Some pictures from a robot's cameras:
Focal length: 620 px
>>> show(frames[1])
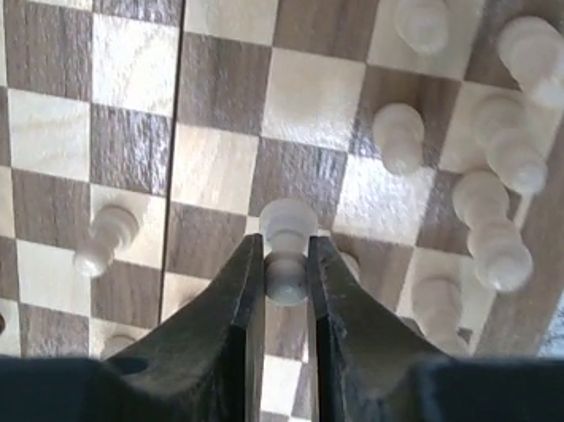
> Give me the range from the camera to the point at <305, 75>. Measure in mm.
~193 millimetres
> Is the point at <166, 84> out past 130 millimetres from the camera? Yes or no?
yes
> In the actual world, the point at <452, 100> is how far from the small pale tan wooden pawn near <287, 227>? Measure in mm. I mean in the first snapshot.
~77 millimetres
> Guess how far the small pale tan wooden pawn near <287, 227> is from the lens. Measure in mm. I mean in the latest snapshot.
~150 millimetres
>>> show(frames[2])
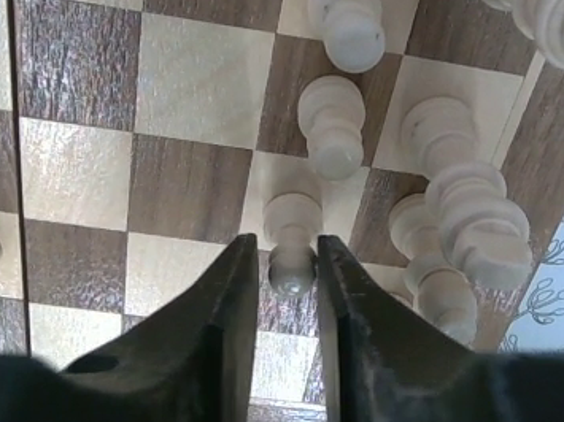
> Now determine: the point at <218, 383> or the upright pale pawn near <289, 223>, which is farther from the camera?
the upright pale pawn near <289, 223>
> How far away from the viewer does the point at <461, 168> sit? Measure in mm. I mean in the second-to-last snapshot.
~202 millimetres
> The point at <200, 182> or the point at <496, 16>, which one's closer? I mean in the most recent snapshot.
the point at <496, 16>
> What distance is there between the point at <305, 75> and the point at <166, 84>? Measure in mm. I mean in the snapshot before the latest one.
~46 millimetres
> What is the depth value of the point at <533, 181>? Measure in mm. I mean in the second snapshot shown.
~161 millimetres
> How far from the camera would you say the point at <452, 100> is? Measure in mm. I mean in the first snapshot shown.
~192 millimetres
